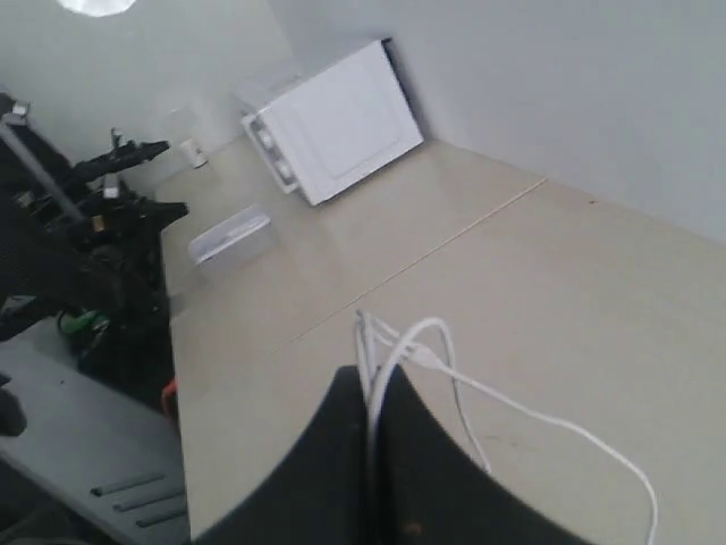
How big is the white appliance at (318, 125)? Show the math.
Real size ≈ 34.6 cm
Edge pixels: (259, 151), (401, 90)
Size in the image = √((401 - 259)² + (151 - 90)²) = 155 px
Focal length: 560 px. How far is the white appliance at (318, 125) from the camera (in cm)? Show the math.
Depth = focal length × real size / size in the image = 560 × 34.6 / 155 = 125.0 cm
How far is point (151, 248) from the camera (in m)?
1.471
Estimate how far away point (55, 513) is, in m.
1.377
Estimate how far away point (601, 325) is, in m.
0.649
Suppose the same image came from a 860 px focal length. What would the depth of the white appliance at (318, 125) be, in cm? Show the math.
Depth = focal length × real size / size in the image = 860 × 34.6 / 155 = 192.0 cm
